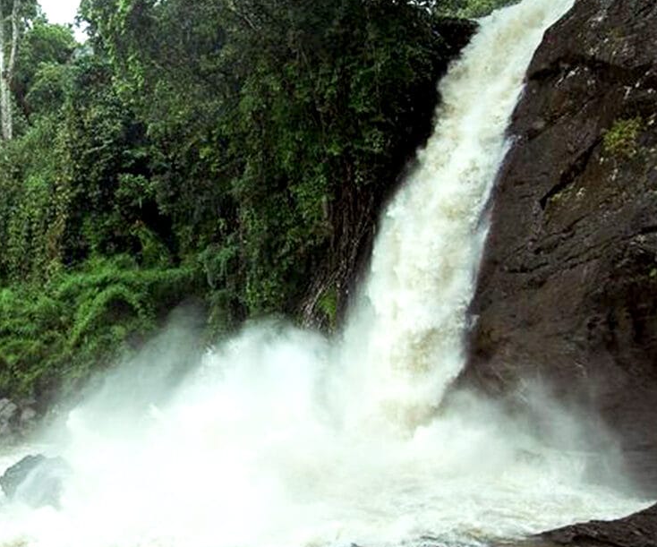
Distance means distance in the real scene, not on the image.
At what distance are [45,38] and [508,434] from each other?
2544cm

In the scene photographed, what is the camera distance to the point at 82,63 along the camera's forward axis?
1998 cm

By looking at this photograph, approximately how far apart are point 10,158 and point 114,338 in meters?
8.01

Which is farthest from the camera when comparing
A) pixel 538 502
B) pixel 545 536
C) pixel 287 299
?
pixel 287 299

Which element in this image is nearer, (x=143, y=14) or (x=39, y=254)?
(x=143, y=14)

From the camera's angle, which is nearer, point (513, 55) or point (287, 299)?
point (513, 55)

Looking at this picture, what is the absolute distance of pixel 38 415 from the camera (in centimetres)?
1372

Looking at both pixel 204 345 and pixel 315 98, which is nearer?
pixel 315 98

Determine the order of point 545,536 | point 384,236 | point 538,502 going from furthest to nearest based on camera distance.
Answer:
1. point 384,236
2. point 538,502
3. point 545,536

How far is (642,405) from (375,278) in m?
4.54

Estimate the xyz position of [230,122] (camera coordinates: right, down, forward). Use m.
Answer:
(-1.76, -2.71, 13.44)

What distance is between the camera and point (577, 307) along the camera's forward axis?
7.63m

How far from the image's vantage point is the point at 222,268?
14.9 m

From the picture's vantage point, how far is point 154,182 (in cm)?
1660

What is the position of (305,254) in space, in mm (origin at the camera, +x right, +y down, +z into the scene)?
(-402, -331, 13251)

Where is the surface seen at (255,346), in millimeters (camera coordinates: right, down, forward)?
(-1281, 1272, 13228)

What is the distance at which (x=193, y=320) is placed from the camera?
49.2 ft

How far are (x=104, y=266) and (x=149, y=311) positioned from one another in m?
1.83

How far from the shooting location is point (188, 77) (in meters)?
12.9

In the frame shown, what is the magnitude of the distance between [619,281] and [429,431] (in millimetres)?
3018

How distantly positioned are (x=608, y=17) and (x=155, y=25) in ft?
23.2

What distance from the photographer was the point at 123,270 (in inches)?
617

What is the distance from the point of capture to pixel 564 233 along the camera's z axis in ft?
26.5
